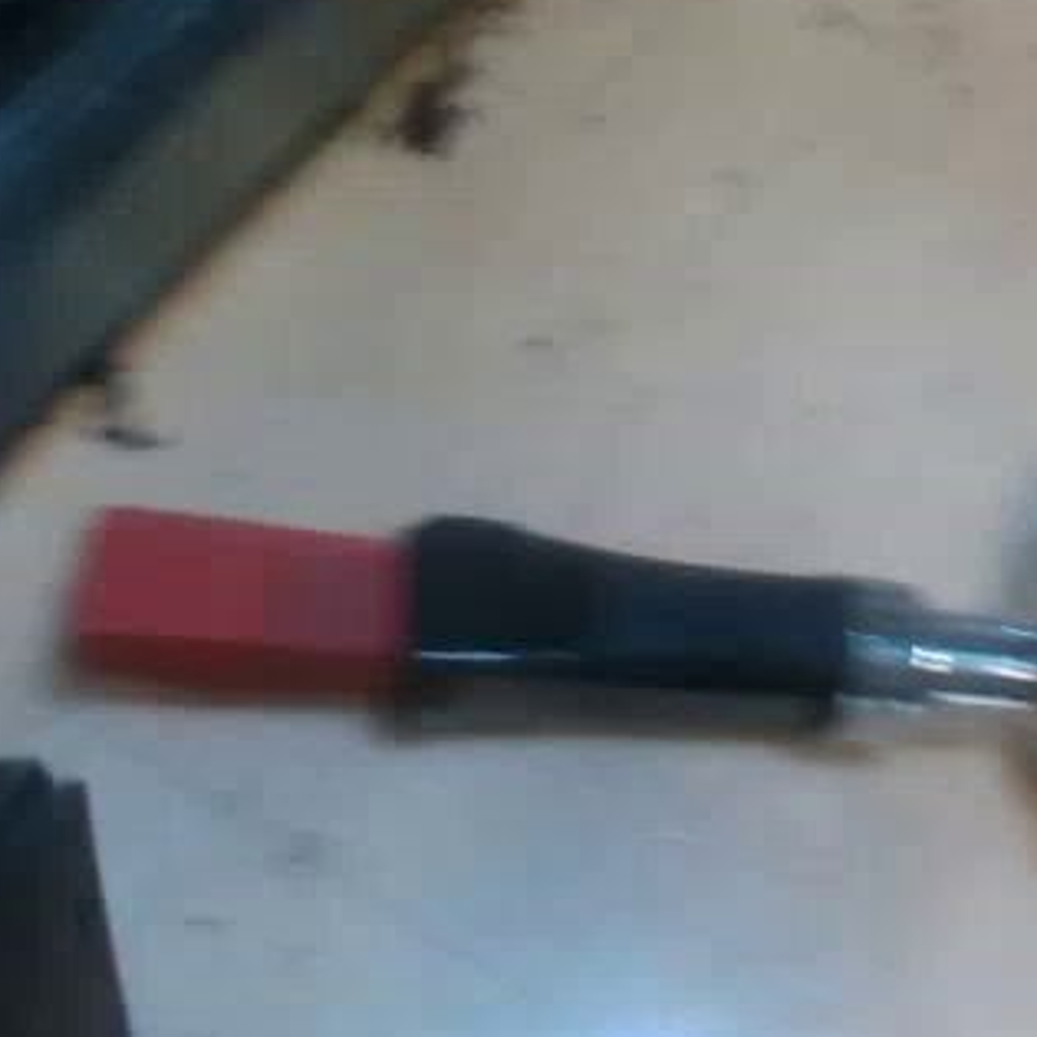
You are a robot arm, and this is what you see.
Q1. Width across the dark handle, please. I need it in inches. Number only.
A1. 0.8

Q2. The dark handle, length end to end in inches? Number only.
A2. 2.6

Q3. Where along the depth axis is the dark handle, counting from the camera in inches? Number only.
A3. 11.7

